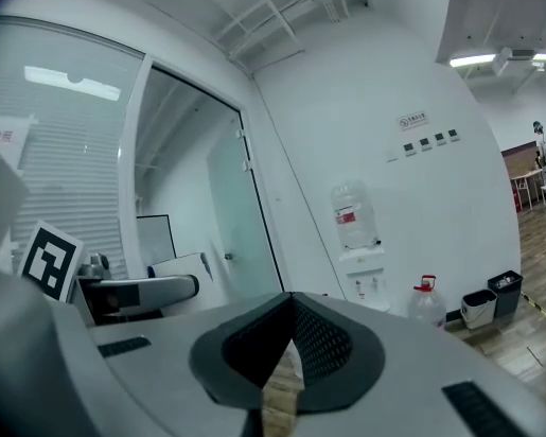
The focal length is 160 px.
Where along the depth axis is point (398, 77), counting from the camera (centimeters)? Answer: 78.9
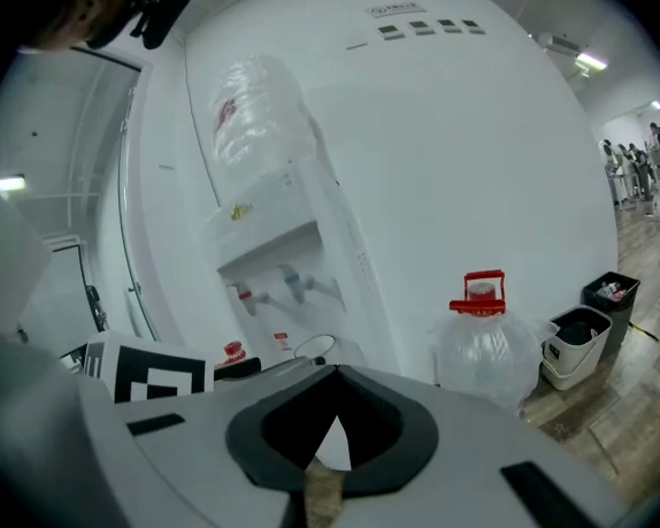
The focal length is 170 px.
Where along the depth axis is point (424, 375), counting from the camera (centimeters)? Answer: 48.3
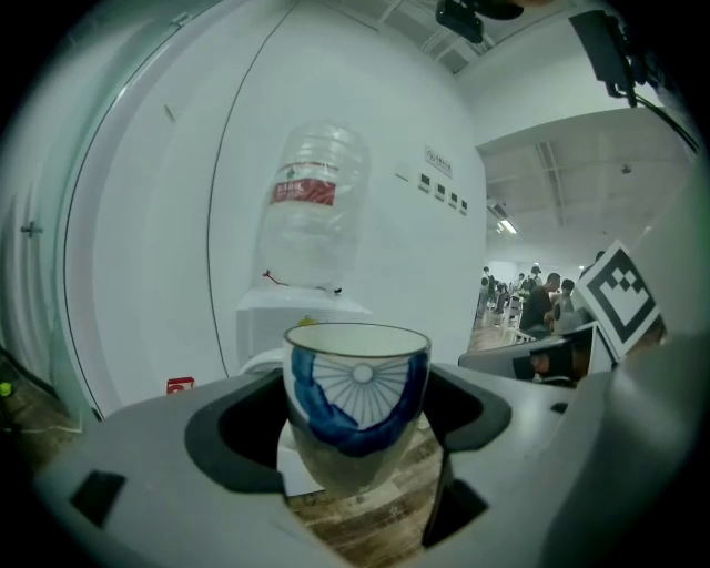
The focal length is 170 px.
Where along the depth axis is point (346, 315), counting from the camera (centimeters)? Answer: 35.4
